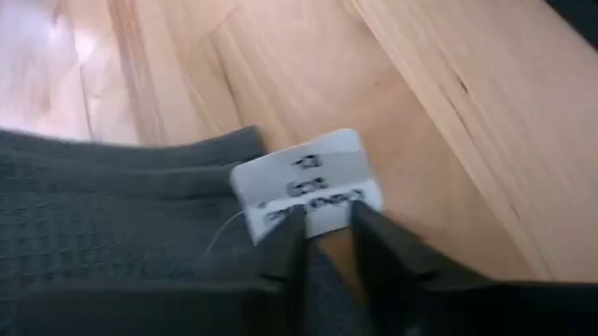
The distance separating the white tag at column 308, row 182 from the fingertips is 0.018 m.
